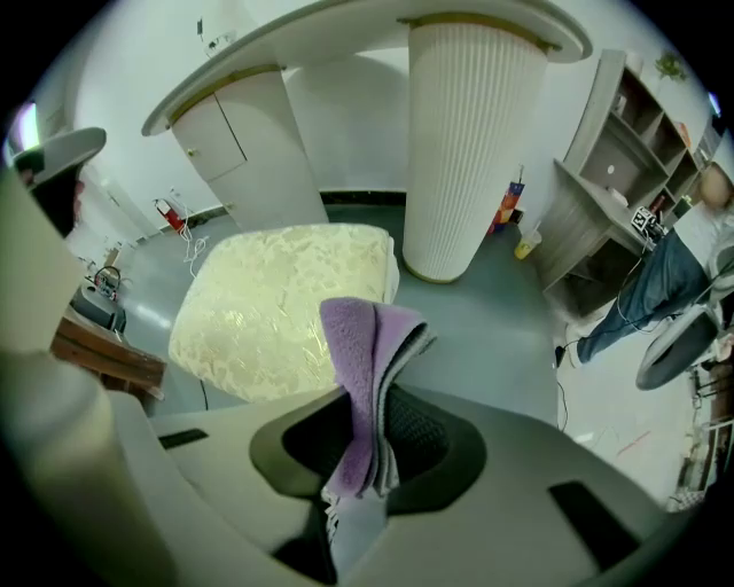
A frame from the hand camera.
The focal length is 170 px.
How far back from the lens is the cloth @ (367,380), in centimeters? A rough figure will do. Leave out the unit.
9
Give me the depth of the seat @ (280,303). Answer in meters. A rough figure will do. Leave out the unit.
0.17
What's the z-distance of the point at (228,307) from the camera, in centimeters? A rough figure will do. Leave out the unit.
18
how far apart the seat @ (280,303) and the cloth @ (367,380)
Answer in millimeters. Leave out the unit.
131
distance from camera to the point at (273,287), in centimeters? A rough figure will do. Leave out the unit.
18
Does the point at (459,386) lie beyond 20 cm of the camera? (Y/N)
Y
